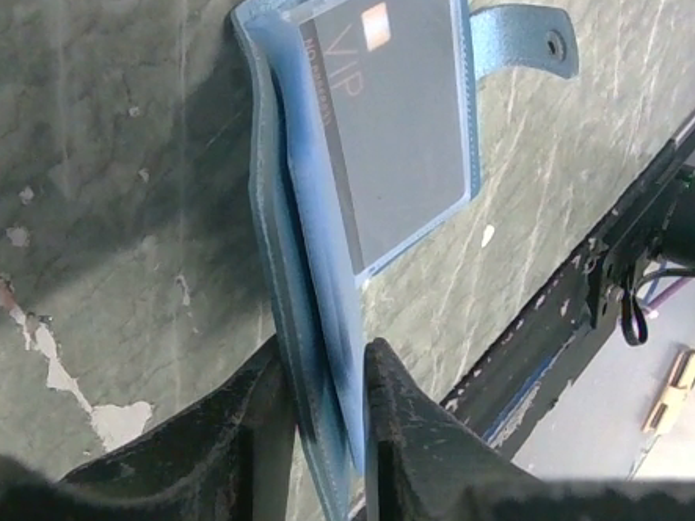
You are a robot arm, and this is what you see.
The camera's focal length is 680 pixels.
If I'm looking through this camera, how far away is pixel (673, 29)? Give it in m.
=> Approximately 0.376 metres.
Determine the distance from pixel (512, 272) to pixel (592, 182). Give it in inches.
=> Approximately 3.1 inches.
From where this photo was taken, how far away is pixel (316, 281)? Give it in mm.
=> Approximately 134 millimetres.
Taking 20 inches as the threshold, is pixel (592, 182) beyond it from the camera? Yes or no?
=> No.
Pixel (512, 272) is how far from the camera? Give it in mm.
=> Approximately 333 millimetres.
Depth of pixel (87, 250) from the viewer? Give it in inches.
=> Approximately 6.0 inches.
